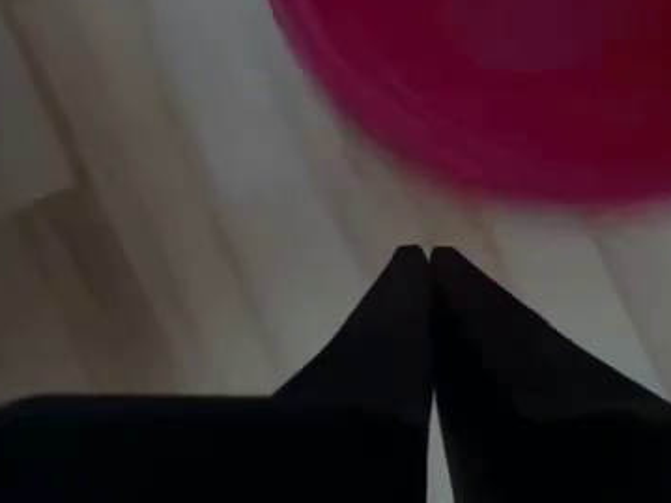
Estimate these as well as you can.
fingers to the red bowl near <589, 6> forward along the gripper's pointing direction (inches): 2
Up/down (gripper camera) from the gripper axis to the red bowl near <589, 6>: up
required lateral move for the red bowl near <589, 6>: right
